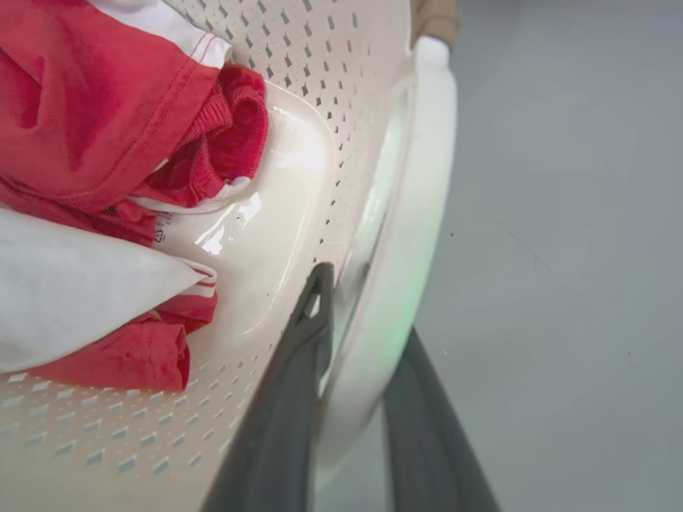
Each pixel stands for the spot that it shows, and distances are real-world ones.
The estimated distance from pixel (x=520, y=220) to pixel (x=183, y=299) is 24.9 centimeters.
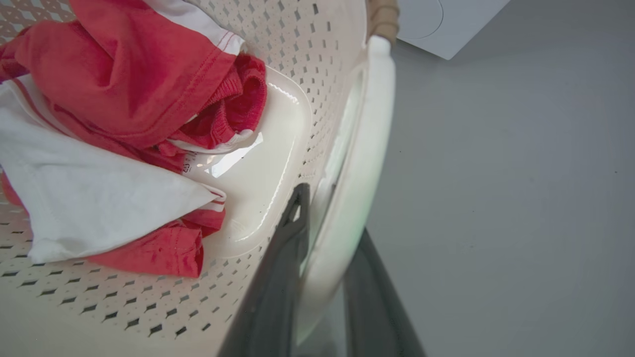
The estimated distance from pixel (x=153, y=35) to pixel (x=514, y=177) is 55.9 centimeters.
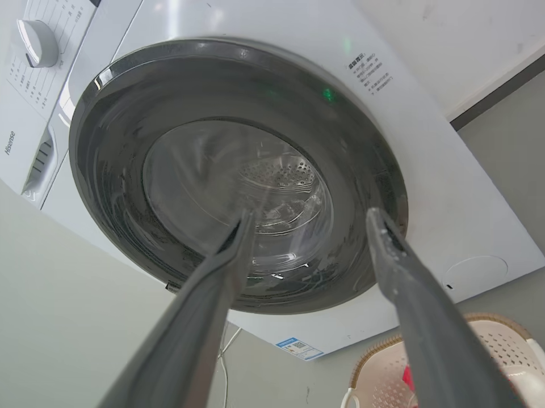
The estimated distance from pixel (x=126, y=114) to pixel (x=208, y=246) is 26.7 centimeters.
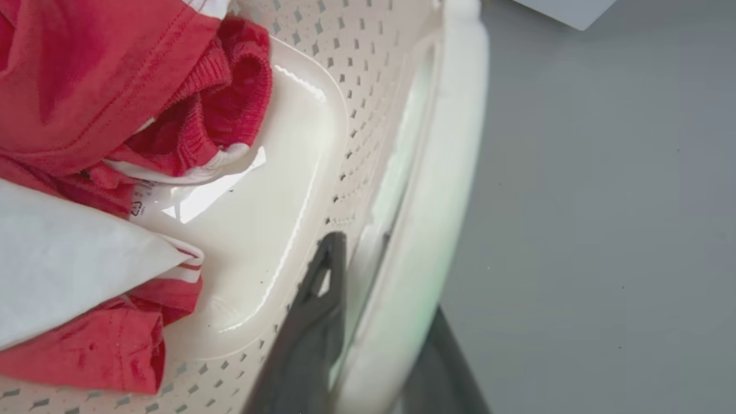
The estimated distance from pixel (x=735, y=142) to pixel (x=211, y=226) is 56.1 centimeters.
